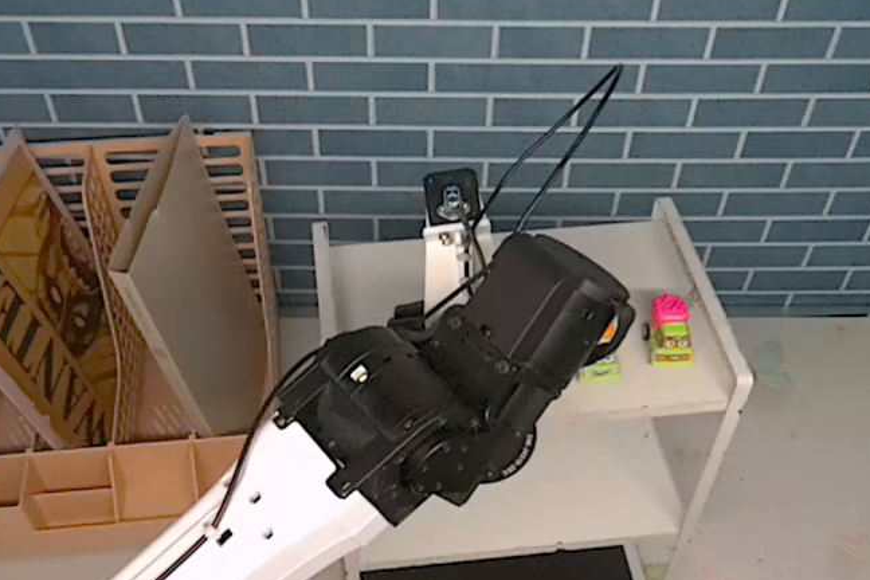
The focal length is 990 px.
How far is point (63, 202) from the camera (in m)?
1.034
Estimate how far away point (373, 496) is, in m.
0.445
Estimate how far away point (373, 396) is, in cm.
45.0
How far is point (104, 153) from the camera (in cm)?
102.1
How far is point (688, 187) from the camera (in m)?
1.127
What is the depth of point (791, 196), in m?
1.141
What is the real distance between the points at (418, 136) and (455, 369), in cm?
64.4
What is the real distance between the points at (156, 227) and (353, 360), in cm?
49.5
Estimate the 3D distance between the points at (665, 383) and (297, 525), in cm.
36.0
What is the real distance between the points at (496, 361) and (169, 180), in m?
0.556
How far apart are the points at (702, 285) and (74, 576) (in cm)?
67.4
